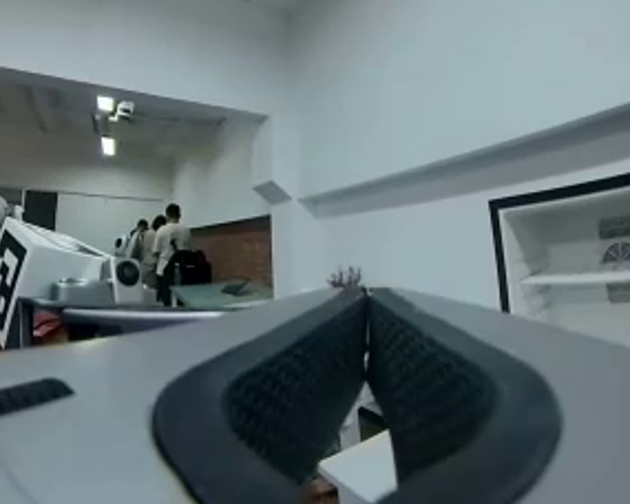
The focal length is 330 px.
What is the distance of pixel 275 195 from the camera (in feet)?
8.256

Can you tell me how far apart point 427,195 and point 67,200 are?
5.528 meters

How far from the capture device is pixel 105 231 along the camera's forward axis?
516.7cm

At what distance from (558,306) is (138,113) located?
4.789m

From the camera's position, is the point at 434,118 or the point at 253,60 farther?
the point at 253,60

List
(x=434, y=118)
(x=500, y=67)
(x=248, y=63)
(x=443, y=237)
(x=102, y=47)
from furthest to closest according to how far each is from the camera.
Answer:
(x=248, y=63) > (x=102, y=47) > (x=443, y=237) > (x=434, y=118) > (x=500, y=67)

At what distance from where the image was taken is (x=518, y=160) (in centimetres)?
115.2

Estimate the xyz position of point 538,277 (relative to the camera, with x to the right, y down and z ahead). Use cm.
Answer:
(46.9, 8.2, 65.2)

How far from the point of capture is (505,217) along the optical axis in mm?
637

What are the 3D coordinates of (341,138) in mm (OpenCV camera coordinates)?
(152, -671, 1927)

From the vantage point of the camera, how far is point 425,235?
1619 millimetres

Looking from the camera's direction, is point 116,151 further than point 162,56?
Yes

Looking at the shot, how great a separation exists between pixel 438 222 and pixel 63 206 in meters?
5.603

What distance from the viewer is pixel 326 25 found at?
1.966 m

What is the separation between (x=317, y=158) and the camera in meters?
2.159

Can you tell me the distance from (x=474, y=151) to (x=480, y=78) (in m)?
0.308

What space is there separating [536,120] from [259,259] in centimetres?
282.6

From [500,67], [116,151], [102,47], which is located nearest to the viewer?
[500,67]

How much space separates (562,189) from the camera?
1.686 feet

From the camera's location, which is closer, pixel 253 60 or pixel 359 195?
pixel 359 195

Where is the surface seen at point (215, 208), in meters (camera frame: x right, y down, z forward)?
(-1.275, -0.507, 4.304)

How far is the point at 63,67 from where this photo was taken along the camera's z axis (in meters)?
1.653

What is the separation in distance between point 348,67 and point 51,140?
527.0cm
